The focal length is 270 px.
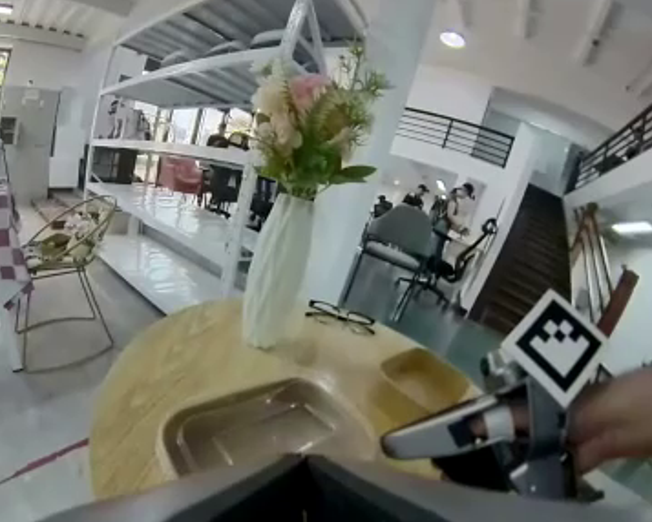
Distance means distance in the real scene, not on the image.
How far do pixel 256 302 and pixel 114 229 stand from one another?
2.75m

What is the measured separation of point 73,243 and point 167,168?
3.43 meters

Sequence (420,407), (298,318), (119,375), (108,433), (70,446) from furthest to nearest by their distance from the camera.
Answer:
(70,446)
(298,318)
(420,407)
(119,375)
(108,433)

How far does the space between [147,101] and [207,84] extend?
38.23 inches

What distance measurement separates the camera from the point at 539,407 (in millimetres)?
152

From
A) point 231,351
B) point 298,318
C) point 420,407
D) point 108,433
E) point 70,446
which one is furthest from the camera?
point 70,446

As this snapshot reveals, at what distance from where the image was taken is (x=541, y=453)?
0.471 ft

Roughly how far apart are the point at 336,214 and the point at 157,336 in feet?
3.65

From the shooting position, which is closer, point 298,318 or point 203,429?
point 203,429

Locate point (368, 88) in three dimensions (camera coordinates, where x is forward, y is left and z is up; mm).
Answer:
(240, -40, 158)

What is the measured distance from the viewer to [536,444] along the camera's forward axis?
145 millimetres

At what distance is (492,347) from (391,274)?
144.9cm

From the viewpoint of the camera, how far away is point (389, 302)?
2411mm

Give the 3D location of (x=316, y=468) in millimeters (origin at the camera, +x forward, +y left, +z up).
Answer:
(81, 2, -74)

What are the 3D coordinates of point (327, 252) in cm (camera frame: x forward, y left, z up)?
(137.0, -1.0, 4.2)

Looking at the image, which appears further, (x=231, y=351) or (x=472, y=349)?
(x=472, y=349)

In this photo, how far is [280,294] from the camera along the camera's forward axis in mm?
348

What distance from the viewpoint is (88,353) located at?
1009 mm

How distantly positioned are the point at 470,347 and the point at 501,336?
91.7cm

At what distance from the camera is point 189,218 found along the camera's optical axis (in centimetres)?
163.2

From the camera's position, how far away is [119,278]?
1805 millimetres

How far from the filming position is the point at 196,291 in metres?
1.69
